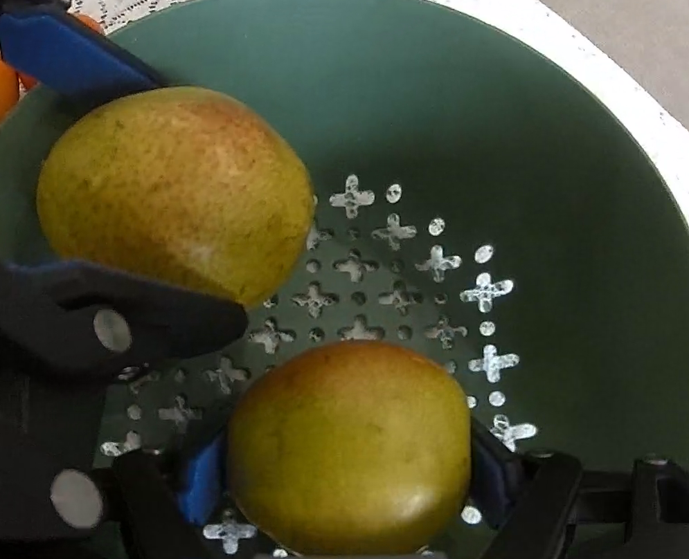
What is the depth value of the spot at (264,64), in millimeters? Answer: 154 mm from the camera.
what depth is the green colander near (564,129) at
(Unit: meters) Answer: Around 0.143 m.
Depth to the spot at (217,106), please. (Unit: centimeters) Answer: Roughly 10.8 cm.
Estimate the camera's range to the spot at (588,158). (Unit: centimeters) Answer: Its depth is about 14.1 cm.
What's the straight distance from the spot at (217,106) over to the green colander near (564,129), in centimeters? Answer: That's roughly 10.1 cm.
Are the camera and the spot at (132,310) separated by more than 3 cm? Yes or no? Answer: Yes
